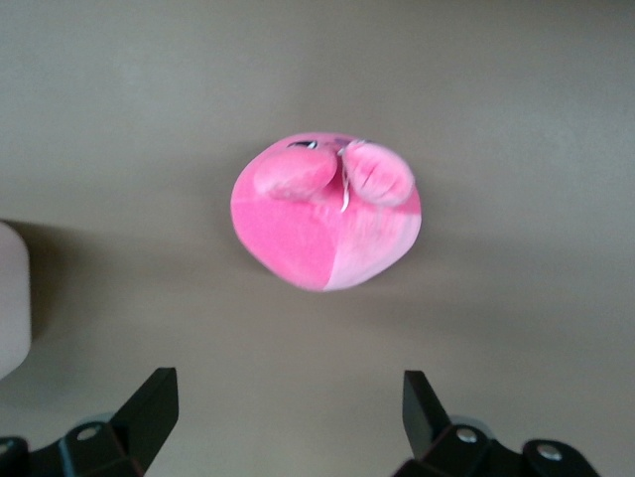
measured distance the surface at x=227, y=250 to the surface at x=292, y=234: 167 millimetres
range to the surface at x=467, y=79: 411 millimetres
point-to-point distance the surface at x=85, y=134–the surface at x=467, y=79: 432 millimetres
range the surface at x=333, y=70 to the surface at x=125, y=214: 293 millimetres
